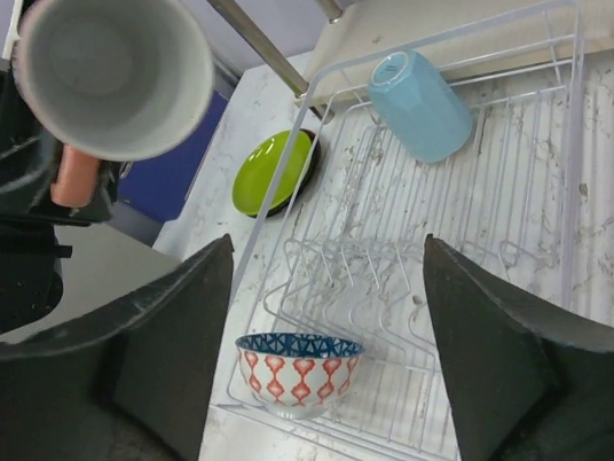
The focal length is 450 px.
(1) Could a parallel gripper set to 2 inches close around the light blue cup?
Solution: no
(2) How wide is the patterned bowl where the fingers would close on it (inches)? Roughly is fine.
Solution: 3 inches
(3) Give an estimate of the overall length of the light blue cup. (Unit: inches) Roughly is fine.
Solution: 5 inches
(4) Camera-to-patterned bowl range (inches)? Roughly is fine.
Solution: 14 inches
